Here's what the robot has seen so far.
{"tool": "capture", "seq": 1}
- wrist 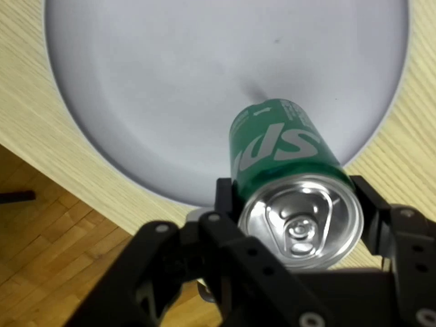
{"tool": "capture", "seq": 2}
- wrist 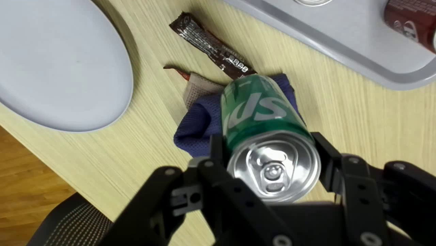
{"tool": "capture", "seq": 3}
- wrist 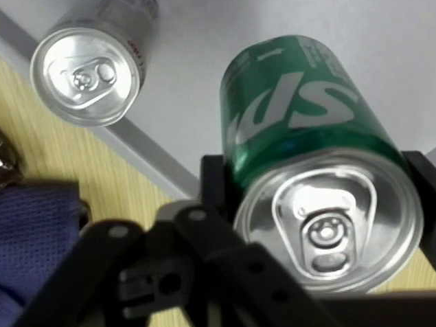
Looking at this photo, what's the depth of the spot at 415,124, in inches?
Estimated at 14.9 inches.

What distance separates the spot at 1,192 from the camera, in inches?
Depth: 15.3 inches.

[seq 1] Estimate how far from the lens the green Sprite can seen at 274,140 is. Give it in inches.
The depth is 6.4 inches.

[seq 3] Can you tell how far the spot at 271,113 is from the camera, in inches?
The depth is 6.3 inches.

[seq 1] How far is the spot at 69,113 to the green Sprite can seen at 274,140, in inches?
7.3 inches or so.

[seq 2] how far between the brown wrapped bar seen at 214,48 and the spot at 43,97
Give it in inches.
Around 12.4 inches, point to point.

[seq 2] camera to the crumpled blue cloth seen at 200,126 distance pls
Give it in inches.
15.2 inches or so.

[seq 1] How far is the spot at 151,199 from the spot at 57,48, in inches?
Around 5.9 inches, point to point.

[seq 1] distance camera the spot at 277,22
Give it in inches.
9.3 inches.

